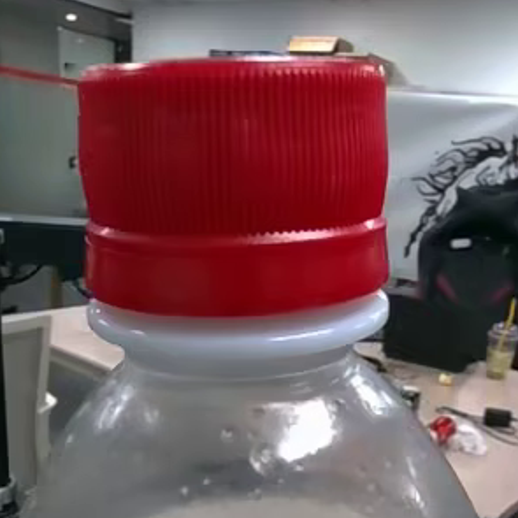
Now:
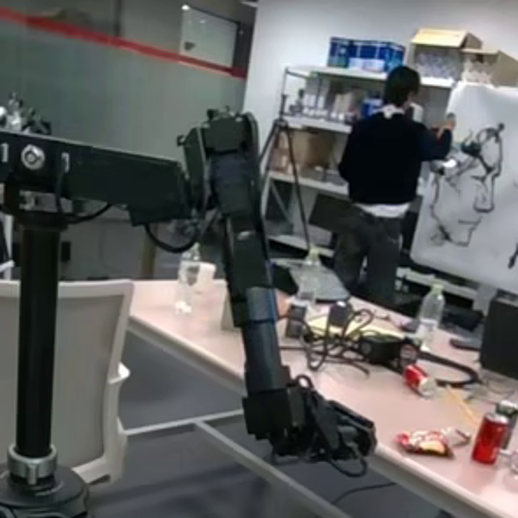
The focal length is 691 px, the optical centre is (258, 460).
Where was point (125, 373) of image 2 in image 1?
[52, 401]
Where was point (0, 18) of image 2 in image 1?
out of view
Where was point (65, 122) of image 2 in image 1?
out of view
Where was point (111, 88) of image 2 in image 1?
out of view
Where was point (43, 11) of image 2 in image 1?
out of view
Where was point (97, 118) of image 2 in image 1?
out of view
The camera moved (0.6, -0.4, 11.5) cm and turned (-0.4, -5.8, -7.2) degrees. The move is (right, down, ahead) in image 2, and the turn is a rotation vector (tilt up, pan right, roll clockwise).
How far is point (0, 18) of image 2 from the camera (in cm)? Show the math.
In image 1: out of view, so can't triangulate
Depth ≈ 616.5 cm
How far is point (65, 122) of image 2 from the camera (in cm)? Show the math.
In image 1: out of view, so can't triangulate
Depth ≈ 683.4 cm
